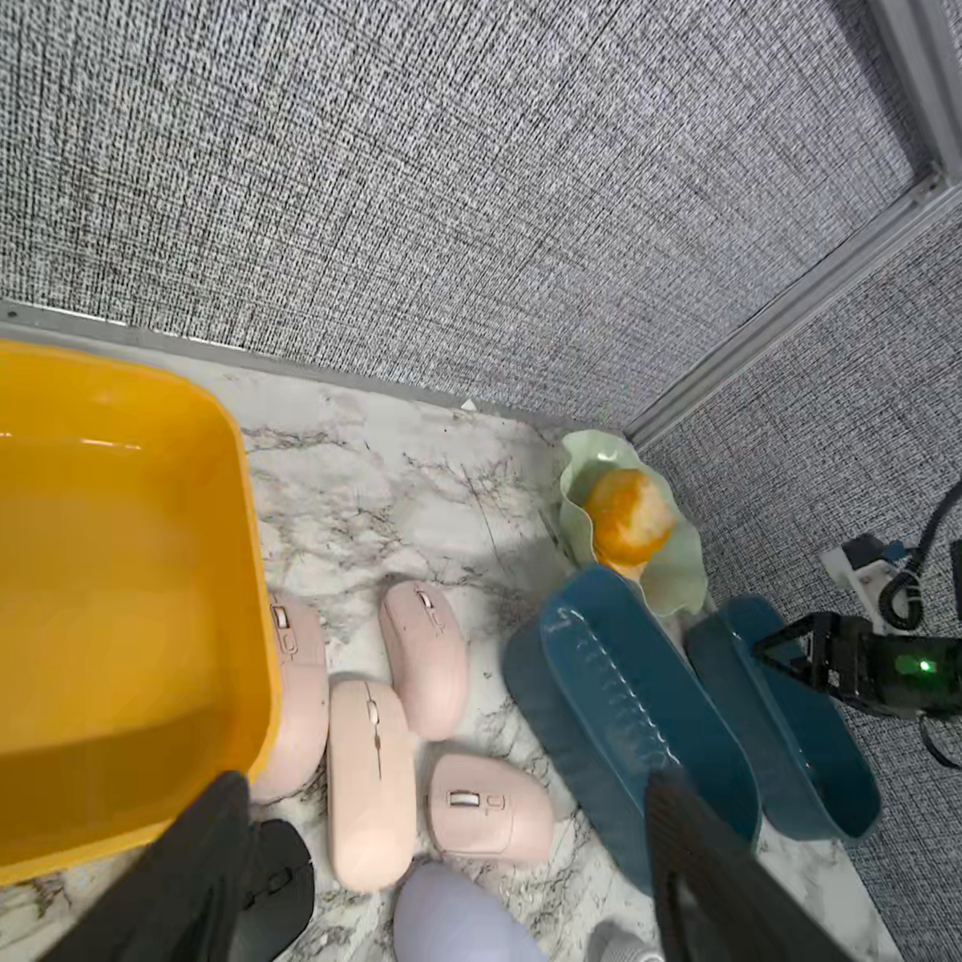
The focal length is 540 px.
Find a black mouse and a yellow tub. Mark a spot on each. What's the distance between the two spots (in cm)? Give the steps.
Black mouse: pixel (278, 876), depth ≈ 27.1 cm
Yellow tub: pixel (54, 679), depth ≈ 27.3 cm
Difference across the image ≈ 14.7 cm
Depth difference = 27.3 - 27.1 = 0.2 cm
Total distance = sqrt(difference across the image^2 + depth difference^2) = sqrt(14.7^2 + 0.2^2) = 14.7 cm
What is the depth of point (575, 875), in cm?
39.5
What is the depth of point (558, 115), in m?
0.423
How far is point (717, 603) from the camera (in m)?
0.762
